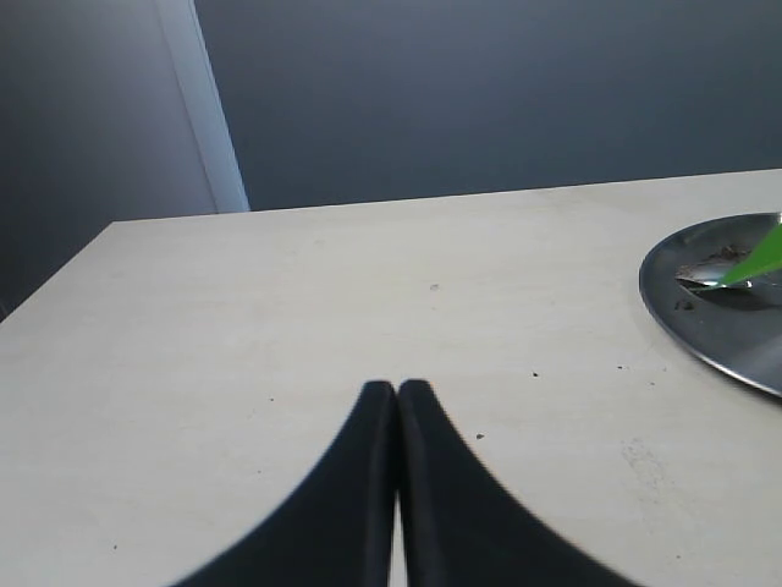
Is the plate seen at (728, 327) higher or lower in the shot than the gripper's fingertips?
Higher.
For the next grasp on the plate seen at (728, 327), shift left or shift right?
Right.
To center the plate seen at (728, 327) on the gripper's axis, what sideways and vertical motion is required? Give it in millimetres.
239 mm to the right, then 120 mm down.
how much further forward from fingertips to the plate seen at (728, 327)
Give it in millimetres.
Approximately 288 mm.
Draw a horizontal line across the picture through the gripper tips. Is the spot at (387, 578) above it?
No.
